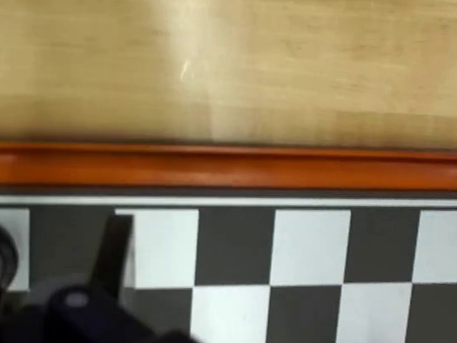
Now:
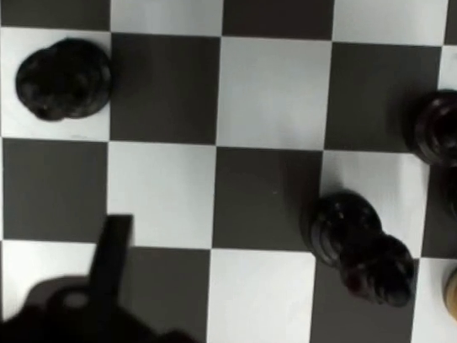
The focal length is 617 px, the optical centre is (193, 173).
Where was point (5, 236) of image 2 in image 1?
out of view
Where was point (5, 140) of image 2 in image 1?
out of view
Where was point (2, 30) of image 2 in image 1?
out of view
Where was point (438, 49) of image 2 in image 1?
out of view
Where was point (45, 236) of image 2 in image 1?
out of view
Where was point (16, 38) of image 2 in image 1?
out of view
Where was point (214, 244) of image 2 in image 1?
out of view
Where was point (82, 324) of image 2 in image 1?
on the gripper
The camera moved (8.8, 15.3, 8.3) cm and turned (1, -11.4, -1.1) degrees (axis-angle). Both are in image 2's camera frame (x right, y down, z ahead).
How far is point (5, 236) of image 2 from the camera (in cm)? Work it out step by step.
Match in image 1: out of view, so can't triangulate
Depth by eye ≈ 23.6 cm
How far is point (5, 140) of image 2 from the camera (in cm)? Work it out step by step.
Match in image 1: out of view, so can't triangulate
Depth by eye ≈ 23.0 cm
